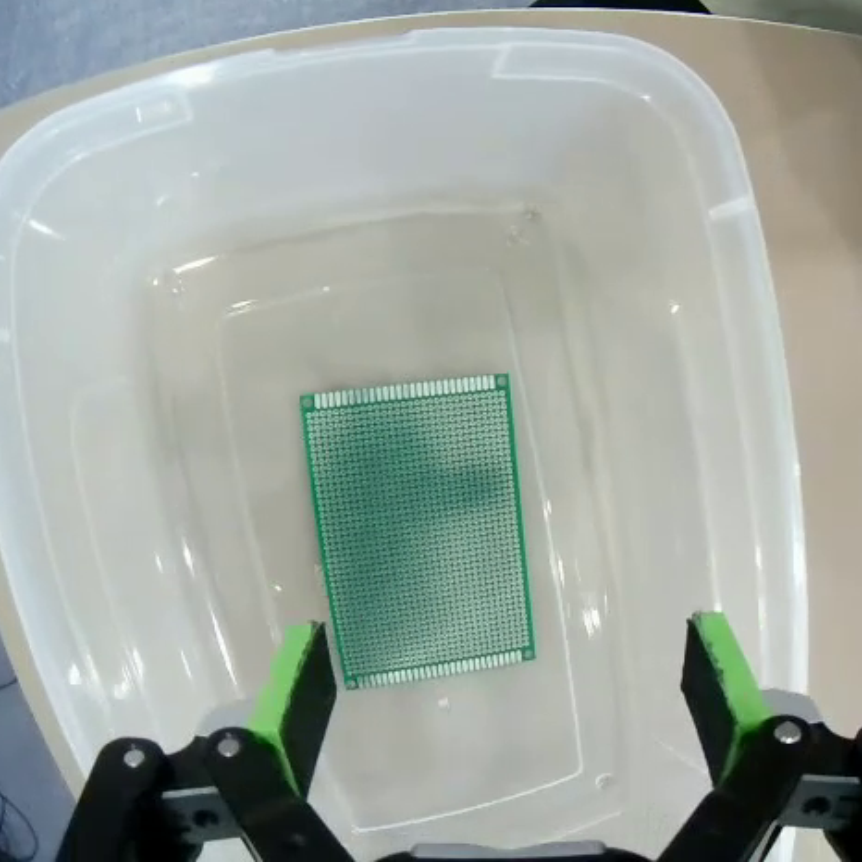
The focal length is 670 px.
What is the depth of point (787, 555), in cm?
18.4
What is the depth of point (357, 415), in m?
0.244
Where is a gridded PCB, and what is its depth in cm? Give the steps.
Pixel: (415, 472)
Endpoints: (320, 543), (521, 520)
Apparent span = sqrt((521 - 320)^2 + (543 - 520)^2) = 202 px
Real span ≈ 7.8 cm
Depth = focal length * real span / apparent span = 670 * 7.8 / 202 = 25.9 cm
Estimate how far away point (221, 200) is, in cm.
19.8
